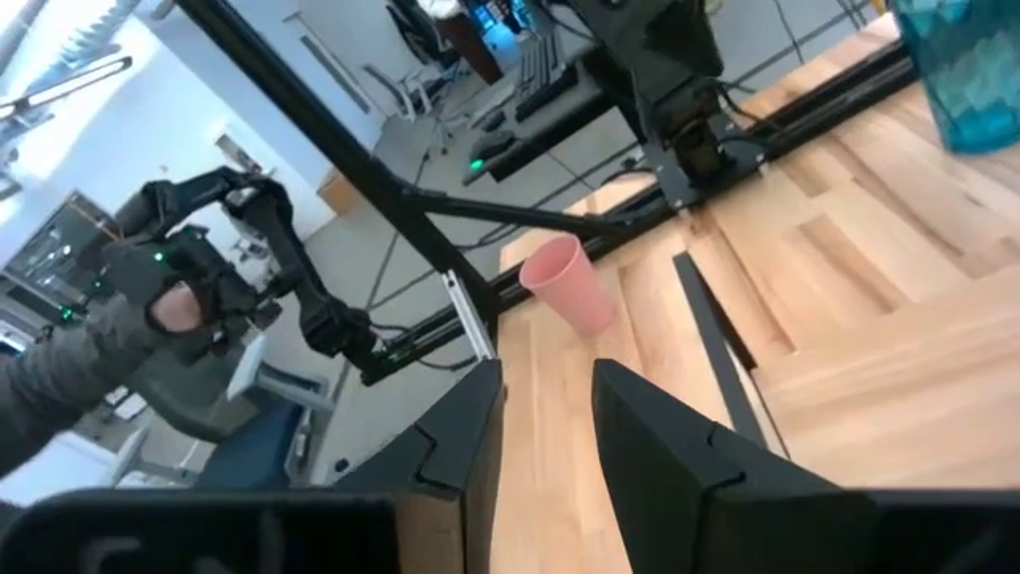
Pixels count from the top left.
Operator: For a 0.1 m opening, is the pink cup narrow enough?
Robot: yep
Operator: I'd like the real length of the pink cup, please. Tell me briefly.
Robot: That's around 0.123 m.
Operator: Give the depth of the pink cup relative to the camera. Tell me briefly.
Robot: 0.641 m or so.
